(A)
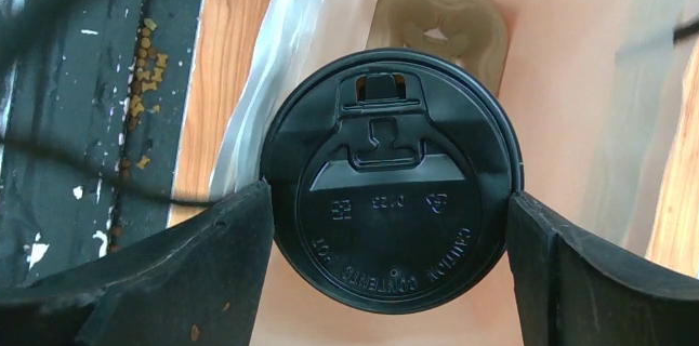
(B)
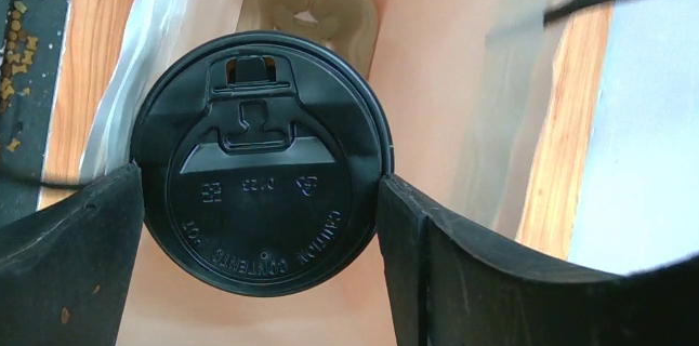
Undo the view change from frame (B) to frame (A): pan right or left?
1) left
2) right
2) right
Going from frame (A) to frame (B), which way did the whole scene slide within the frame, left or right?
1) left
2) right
1) left
